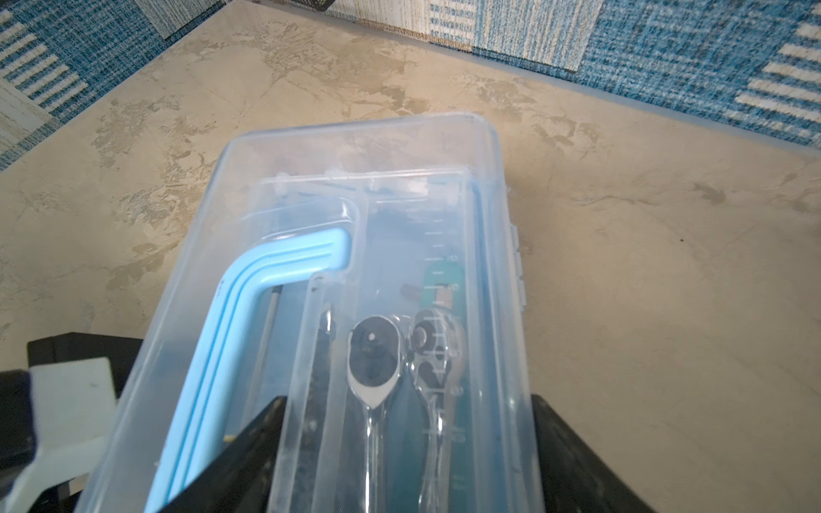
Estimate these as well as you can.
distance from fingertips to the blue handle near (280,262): 0.073 m
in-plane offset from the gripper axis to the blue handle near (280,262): 0.050 m left and 0.030 m up
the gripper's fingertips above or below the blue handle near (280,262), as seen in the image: below
